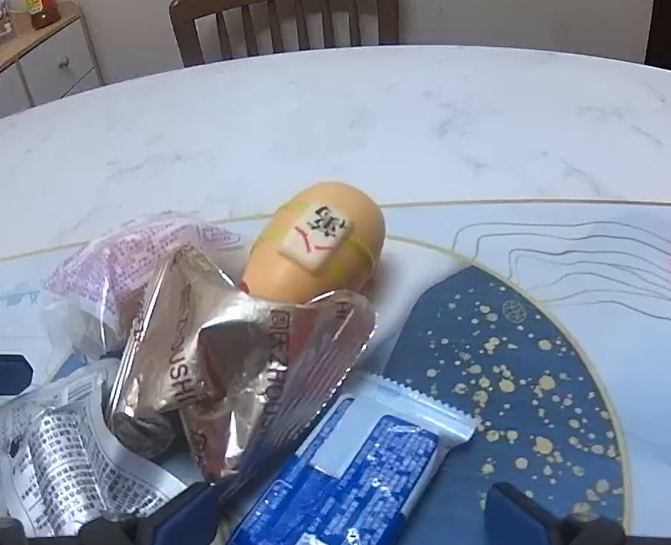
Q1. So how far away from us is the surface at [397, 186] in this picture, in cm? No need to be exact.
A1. Its depth is about 31 centimeters.

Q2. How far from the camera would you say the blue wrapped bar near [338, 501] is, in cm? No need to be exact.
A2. 15 centimeters from the camera.

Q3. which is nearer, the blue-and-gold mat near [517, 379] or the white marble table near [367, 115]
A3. the blue-and-gold mat

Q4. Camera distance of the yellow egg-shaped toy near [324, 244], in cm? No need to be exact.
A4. That's 20 centimeters.

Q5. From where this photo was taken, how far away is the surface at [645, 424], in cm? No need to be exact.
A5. 18 centimeters, roughly.

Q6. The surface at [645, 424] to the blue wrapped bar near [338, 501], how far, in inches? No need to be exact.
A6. Just about 5 inches.

